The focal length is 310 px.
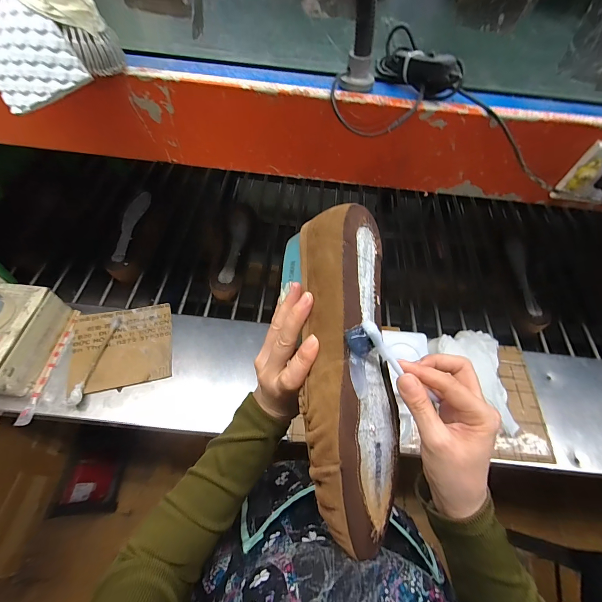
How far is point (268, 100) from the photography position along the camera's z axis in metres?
0.317

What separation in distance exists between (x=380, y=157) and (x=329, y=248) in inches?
7.14

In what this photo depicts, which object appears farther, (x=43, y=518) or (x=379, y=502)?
(x=43, y=518)

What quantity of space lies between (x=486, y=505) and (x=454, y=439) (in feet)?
0.198

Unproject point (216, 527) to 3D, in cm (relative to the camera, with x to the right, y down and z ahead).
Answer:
(-8.5, 22.7, 30.6)

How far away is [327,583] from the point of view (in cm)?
20.9

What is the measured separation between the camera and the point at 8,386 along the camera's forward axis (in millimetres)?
543

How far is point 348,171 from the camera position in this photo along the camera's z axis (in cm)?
38.2

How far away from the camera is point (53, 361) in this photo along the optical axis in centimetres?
61.9

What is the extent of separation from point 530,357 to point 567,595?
0.897m

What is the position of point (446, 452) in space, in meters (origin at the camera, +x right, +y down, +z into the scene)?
(0.110, 0.114, 0.230)

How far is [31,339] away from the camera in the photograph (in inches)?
23.10

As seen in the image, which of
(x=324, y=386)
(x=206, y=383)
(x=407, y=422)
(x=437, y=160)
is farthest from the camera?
(x=206, y=383)

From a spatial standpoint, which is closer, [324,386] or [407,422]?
[324,386]

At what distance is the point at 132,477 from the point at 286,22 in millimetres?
1490

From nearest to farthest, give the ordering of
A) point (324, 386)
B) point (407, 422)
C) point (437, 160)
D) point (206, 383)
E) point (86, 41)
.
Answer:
point (324, 386)
point (86, 41)
point (437, 160)
point (407, 422)
point (206, 383)

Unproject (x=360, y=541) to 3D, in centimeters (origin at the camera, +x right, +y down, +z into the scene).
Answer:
(4.3, 17.5, 22.1)

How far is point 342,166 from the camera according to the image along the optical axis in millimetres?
376

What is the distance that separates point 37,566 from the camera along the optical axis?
1.109m

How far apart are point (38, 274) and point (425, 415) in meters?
0.973

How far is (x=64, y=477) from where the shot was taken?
880 mm

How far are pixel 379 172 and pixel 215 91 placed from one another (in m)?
0.205

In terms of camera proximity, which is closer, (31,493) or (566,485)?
(31,493)
